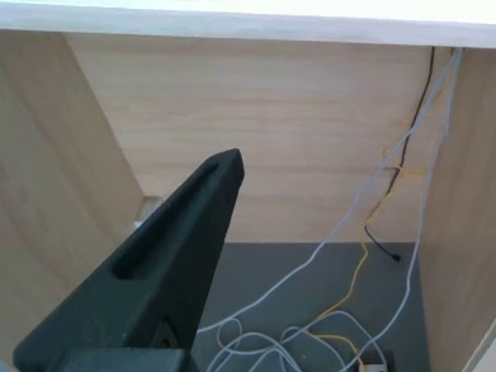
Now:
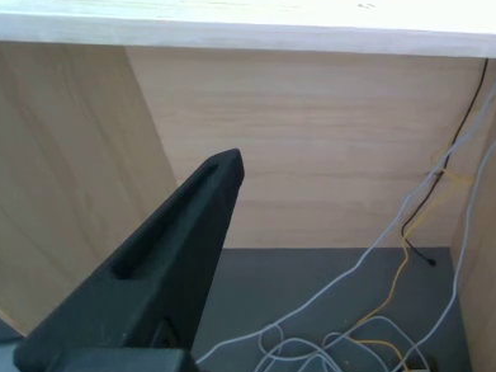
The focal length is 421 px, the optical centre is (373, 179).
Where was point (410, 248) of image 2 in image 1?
[372, 243]
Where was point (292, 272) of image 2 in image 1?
[254, 266]
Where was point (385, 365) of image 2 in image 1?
[341, 359]
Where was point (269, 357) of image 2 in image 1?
[226, 351]
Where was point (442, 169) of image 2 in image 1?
[399, 163]
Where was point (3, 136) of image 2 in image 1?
out of view
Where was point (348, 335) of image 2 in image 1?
[306, 330]
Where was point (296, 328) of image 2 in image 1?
[254, 322]
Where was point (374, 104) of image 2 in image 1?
[325, 98]
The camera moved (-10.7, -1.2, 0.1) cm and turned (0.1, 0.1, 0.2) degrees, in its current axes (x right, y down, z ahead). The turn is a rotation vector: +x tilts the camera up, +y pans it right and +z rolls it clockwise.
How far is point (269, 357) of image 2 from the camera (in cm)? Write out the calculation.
In image 1: (226, 351)
Lens distortion: small
With the camera's turn undone = (226, 351) rotated by (-0.1, -0.1, -0.2) degrees = (226, 352)
Disparity in x = 226 - 269 = -43 px
Pixels from centre = 226 - 373 = -147 px
Depth = (focal length * move right - pixels from centre * move ahead) / disparity = (421 * (-10.7) - (-147) * 0.1) / (-43) = (-4504.7 - (-14.7)) / (-43) = -4490 / (-43) = 104.4 cm
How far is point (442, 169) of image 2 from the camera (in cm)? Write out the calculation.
In image 1: (399, 163)
Lens distortion: small
With the camera's turn undone = (399, 163) rotated by (-0.1, -0.1, -0.2) degrees = (398, 164)
Disparity in x = 398 - 442 = -44 px
Pixels from centre = 398 - 373 = 25 px
Depth = (focal length * move right - pixels from centre * move ahead) / disparity = (421 * (-10.7) - 25 * 0.1) / (-44) = (-4504.7 - 2.5) / (-44) = -4507.2 / (-44) = 102.4 cm
